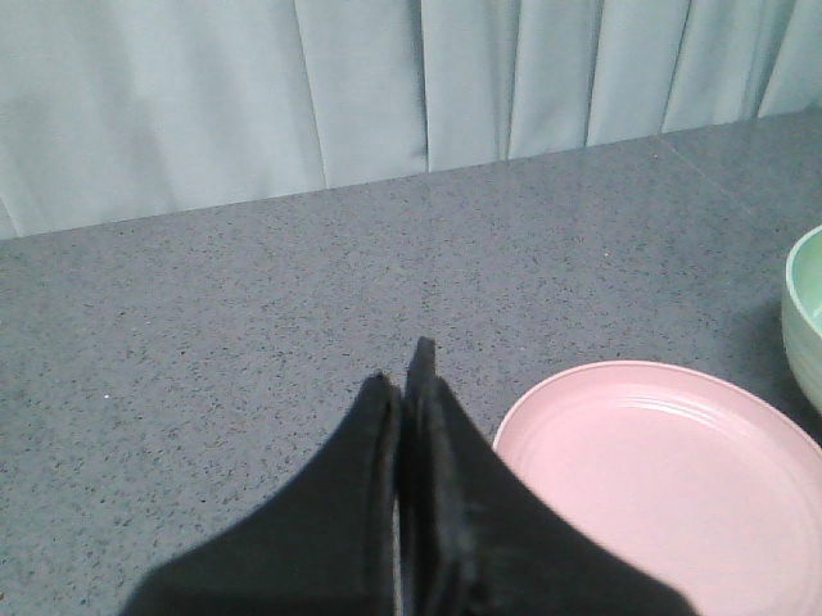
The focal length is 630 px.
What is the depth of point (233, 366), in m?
0.492
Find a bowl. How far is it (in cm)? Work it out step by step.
Pixel: (803, 268)
Edge pixels: (802, 238), (802, 389)
Size in pixels = 389 - 238 = 151 px
True size ≈ 9.8 cm
Depth = focal length * true size / size in pixels = 630 * 9.8 / 151 = 40.9 cm
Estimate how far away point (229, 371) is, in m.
0.487
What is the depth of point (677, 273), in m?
0.547
